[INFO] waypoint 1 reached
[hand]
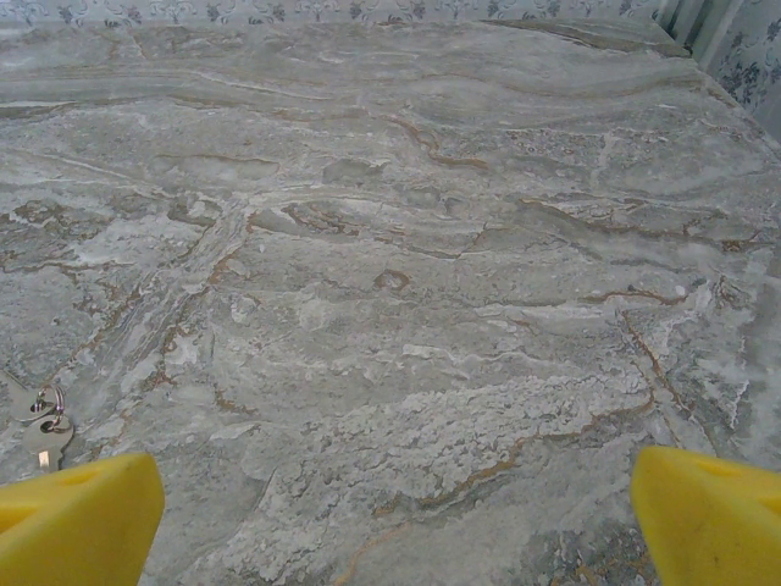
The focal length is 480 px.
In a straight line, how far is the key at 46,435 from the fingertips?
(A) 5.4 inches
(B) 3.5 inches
A
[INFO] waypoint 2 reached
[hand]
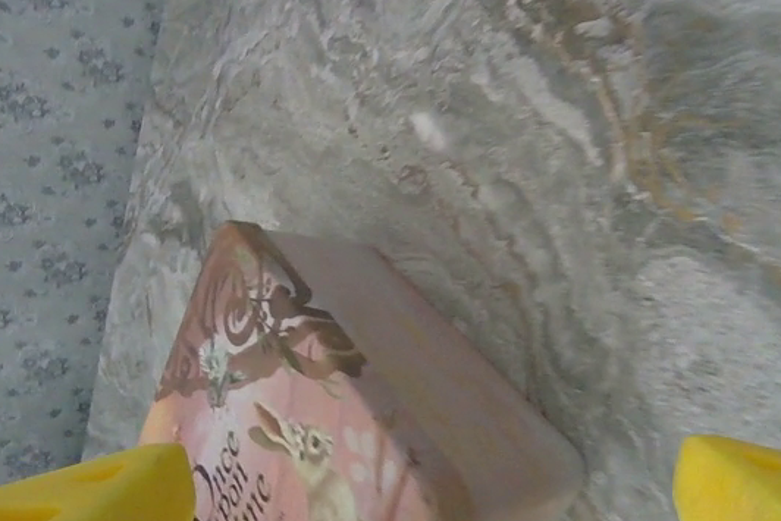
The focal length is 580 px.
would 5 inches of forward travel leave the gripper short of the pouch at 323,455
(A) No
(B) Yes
A
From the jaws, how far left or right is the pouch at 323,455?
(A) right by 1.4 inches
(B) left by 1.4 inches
B
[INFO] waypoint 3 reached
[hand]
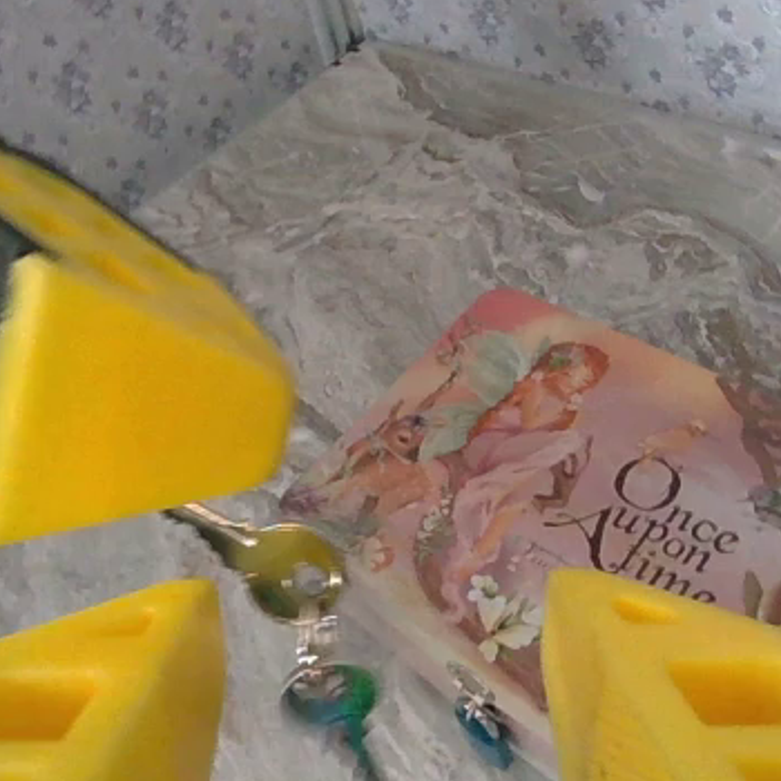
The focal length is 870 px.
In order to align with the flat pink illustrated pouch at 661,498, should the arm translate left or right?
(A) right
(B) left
A
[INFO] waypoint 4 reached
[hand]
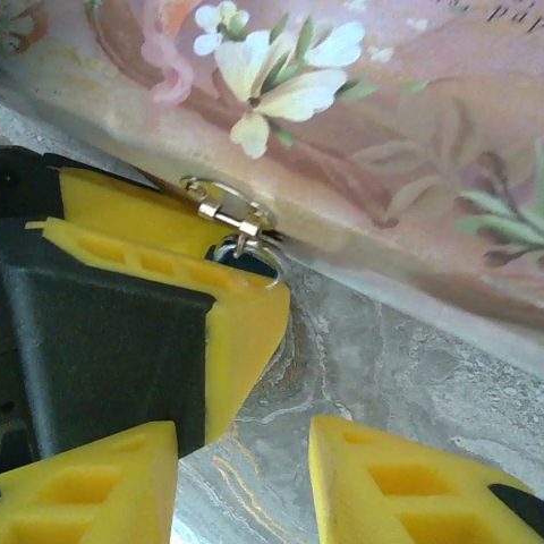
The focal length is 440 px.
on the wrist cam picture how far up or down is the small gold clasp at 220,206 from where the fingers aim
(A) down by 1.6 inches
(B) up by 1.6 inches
B
